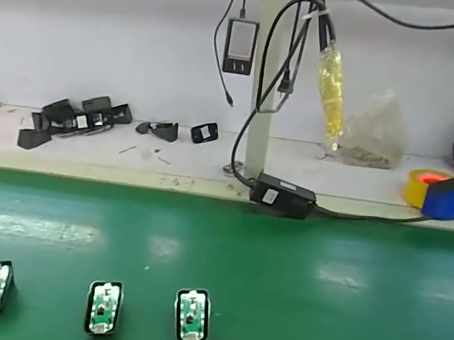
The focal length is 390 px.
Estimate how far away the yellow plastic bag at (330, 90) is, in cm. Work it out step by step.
Opposite edges: (330, 43), (332, 150)
True span ≈ 7.7 cm
Span in pixels = √((332 − 330)² + (150 − 43)²) = 107 px
Distance from the camera = focal length × true span ÷ span in pixels = 390 × 7.7 ÷ 107 = 28.1 cm
